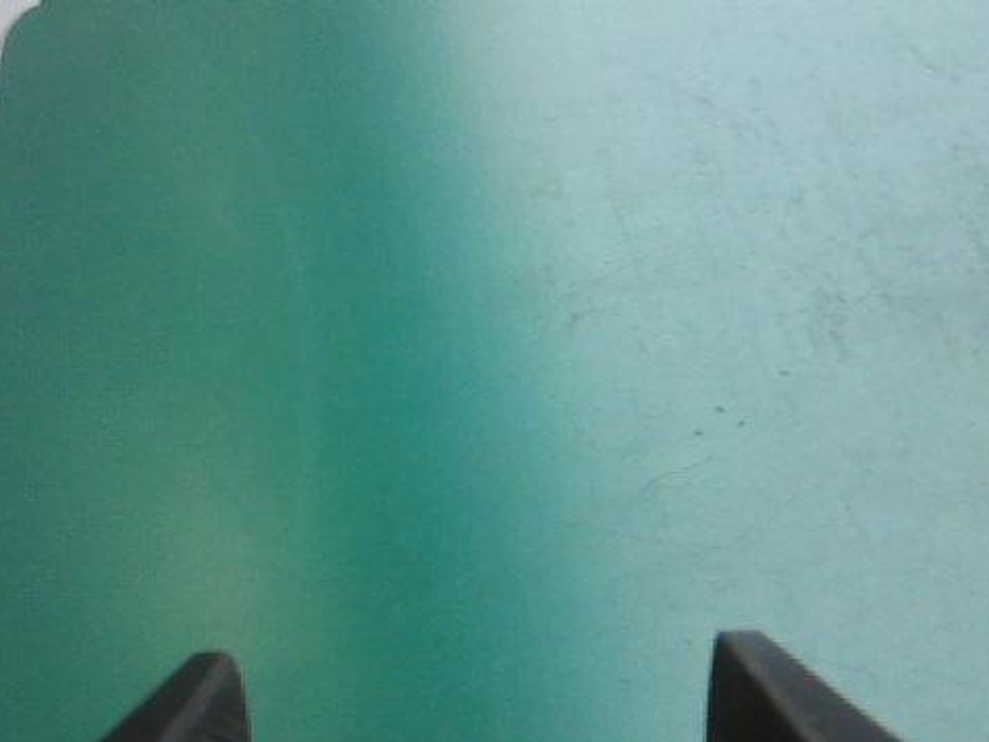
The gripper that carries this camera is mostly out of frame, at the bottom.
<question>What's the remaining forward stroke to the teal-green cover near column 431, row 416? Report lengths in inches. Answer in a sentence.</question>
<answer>Looking down the gripper's axis, the fingertips are behind the teal-green cover near column 431, row 416 by 12.2 in.</answer>
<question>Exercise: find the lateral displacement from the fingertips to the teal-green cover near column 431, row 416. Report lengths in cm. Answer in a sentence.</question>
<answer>The lateral move that lines the hand up with the teal-green cover near column 431, row 416 is 1.3 cm to the left.</answer>
